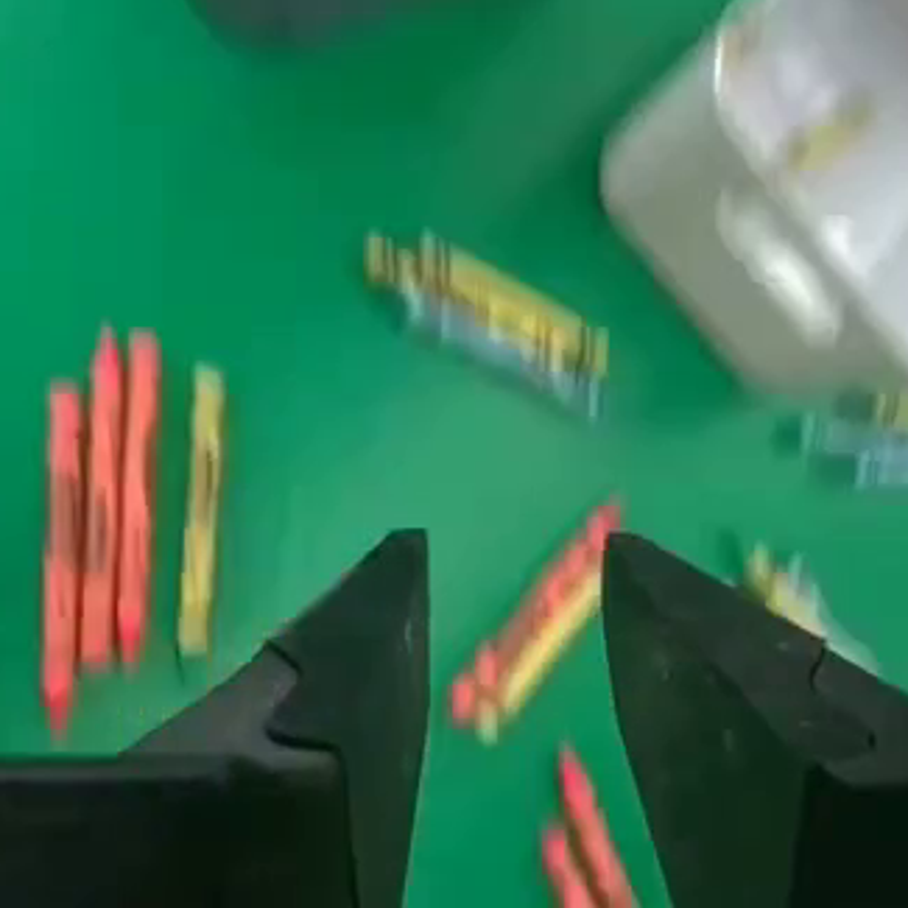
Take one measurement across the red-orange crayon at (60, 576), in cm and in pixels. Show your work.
Actual size ≈ 9.7 cm
Edge pixels: (55, 733), (67, 384)
Size in pixels = √((67 - 55)² + (733 - 384)²) = 349 px
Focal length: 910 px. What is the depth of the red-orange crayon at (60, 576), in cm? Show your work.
Depth = focal length × actual size / size in pixels = 910 × 9.7 / 349 = 25.3 cm
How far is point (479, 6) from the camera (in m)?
0.331
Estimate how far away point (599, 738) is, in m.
0.311
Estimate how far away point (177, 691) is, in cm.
26.3
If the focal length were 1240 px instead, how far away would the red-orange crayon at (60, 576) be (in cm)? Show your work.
Depth = focal length × actual size / size in pixels = 1240 × 9.7 / 349 = 34.5 cm
